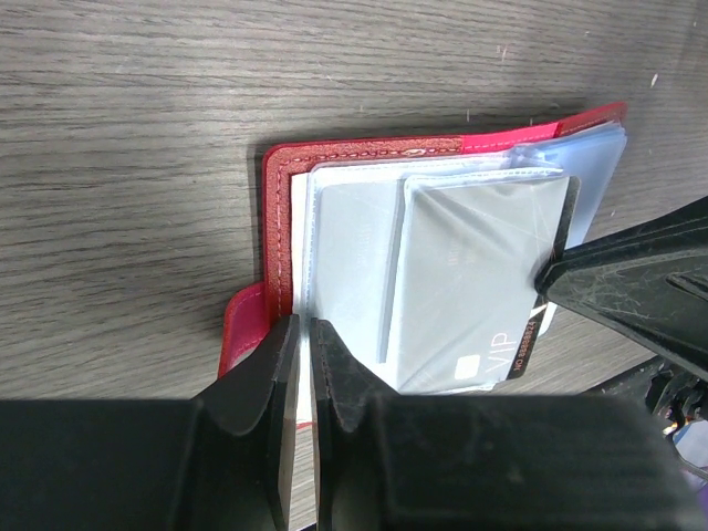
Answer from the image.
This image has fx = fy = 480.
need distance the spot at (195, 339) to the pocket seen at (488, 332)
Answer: 10.8 cm
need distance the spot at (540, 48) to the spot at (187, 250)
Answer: 13.9 cm
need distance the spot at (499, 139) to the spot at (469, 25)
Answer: 3.6 cm
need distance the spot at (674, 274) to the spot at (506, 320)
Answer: 5.4 cm
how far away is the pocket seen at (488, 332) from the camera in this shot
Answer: 18.5 cm
